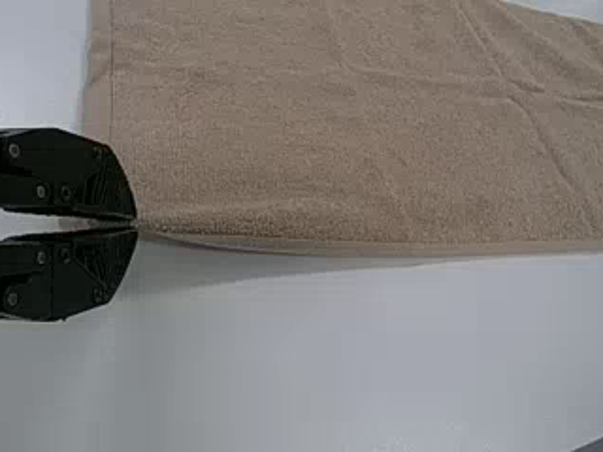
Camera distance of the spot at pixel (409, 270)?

roughly 344 mm

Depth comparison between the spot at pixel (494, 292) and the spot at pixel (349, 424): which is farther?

the spot at pixel (494, 292)

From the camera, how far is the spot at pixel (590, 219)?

roughly 431 mm

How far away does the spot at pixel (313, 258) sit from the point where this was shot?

roughly 317 mm

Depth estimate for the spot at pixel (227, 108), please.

roughly 341 mm

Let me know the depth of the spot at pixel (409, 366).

roughly 307 mm

